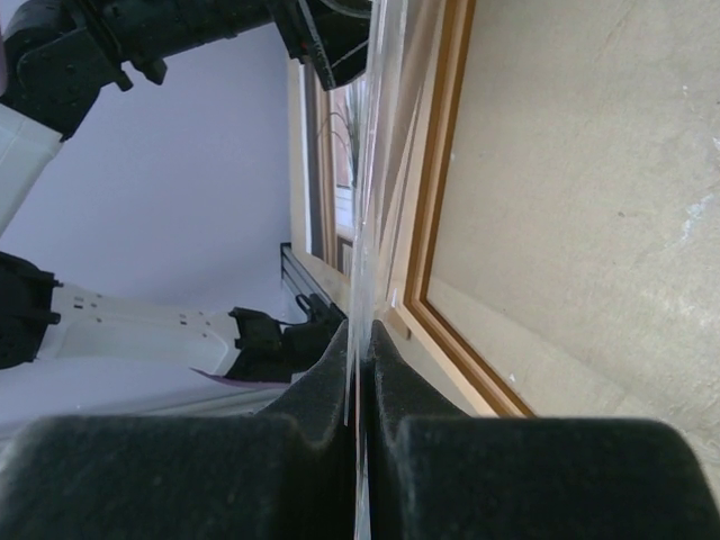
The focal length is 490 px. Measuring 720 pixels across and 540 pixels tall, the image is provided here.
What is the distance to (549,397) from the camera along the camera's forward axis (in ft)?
0.977

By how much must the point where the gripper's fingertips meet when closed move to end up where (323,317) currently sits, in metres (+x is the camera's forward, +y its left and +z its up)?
(0.527, 0.051, -0.048)

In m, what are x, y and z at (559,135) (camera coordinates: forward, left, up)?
(0.267, -0.110, 0.074)

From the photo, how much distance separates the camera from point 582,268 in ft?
0.862

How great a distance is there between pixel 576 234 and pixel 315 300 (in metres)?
0.494

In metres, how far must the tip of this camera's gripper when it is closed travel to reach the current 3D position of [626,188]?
0.162

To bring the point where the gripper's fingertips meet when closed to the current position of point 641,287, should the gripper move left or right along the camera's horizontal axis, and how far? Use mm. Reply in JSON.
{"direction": "right", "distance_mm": 134}

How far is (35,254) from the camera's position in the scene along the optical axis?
745 mm

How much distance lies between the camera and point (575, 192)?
0.262 metres

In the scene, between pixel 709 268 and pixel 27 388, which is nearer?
pixel 709 268

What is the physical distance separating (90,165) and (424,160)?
0.578 metres

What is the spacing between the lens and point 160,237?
0.811 m

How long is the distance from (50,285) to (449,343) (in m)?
0.380

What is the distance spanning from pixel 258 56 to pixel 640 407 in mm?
727

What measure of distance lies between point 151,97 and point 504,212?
61.6cm

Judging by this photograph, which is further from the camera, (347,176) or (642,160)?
(347,176)

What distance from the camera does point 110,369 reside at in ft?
2.770

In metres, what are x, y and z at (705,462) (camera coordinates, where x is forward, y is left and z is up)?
(0.208, -0.152, -0.085)

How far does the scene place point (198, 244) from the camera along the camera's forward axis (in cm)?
84.1

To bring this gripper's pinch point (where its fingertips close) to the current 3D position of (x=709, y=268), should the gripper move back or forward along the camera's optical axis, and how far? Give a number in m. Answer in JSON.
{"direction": "forward", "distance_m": 0.050}

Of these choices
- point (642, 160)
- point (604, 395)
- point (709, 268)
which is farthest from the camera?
point (604, 395)

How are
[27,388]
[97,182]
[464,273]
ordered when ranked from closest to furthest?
[464,273] → [97,182] → [27,388]

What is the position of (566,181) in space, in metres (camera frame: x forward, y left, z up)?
(0.266, -0.113, 0.048)

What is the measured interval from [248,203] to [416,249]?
0.505m

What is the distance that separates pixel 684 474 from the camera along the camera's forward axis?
3.1 centimetres

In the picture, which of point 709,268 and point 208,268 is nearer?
point 709,268

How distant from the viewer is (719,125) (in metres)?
0.190
